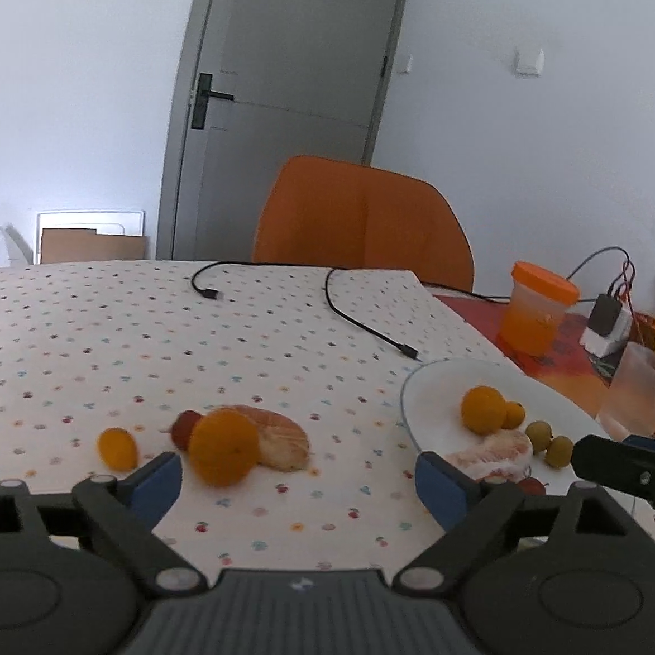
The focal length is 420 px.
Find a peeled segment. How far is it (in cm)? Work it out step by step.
Position in the image: (282, 444)
Edges: (252, 406), (299, 470)
Size in pixels = sqrt((299 - 252)^2 + (470 - 406)^2) = 79 px
True size ≈ 5.3 cm
Distance = focal length * true size / size in pixels = 420 * 5.3 / 79 = 28.2 cm
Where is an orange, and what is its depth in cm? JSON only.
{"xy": [224, 446], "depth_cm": 22.8}
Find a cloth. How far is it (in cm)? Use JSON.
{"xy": [25, 349], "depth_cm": 31.2}
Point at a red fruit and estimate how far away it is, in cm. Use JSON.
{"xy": [185, 427], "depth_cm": 25.1}
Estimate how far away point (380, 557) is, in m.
0.216
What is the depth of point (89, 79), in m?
1.194
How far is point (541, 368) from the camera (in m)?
0.493
